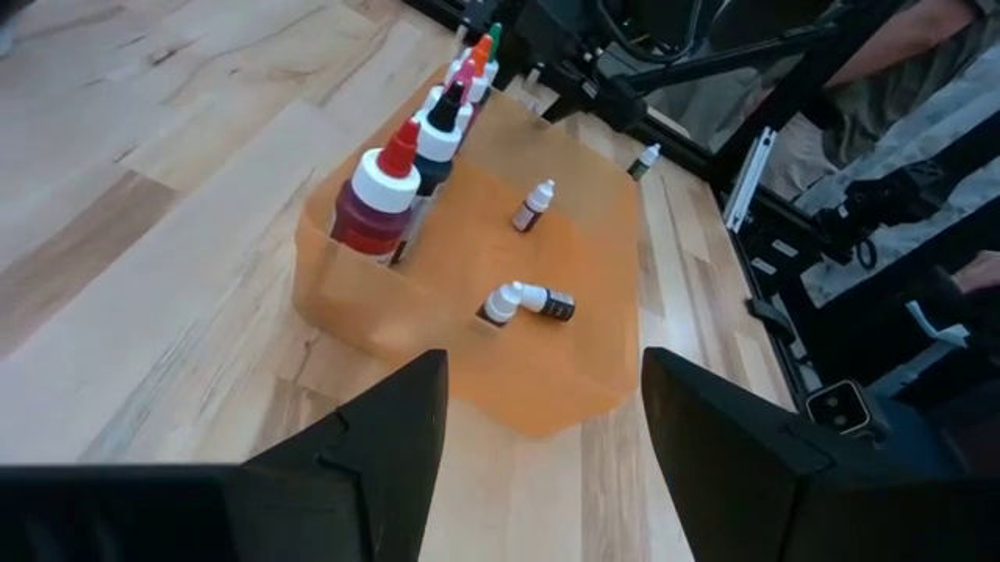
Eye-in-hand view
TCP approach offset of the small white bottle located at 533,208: 306 millimeters
